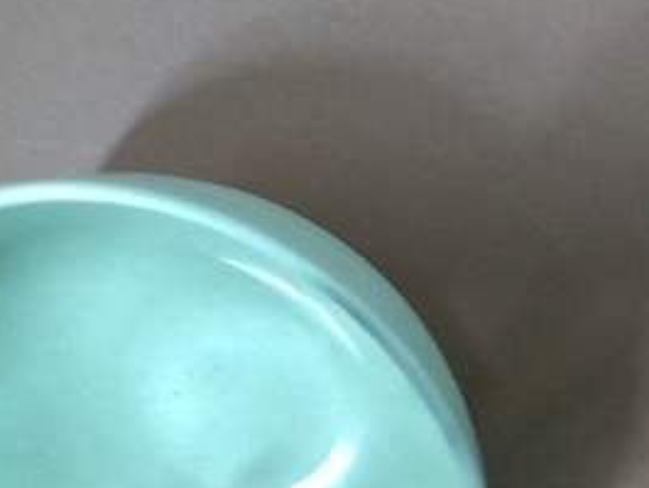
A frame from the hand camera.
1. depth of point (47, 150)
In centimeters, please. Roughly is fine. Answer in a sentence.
The z-distance from the camera to point (47, 150) is 22 cm.
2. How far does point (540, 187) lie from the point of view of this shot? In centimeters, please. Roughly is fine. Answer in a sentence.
The range from the camera to point (540, 187) is 19 cm.
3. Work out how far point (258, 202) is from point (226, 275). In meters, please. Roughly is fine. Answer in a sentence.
As the crow flies, point (258, 202) to point (226, 275) is 0.02 m.
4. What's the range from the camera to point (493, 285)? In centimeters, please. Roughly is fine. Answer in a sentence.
Point (493, 285) lies at roughly 20 cm from the camera.
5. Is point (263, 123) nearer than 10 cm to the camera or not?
no
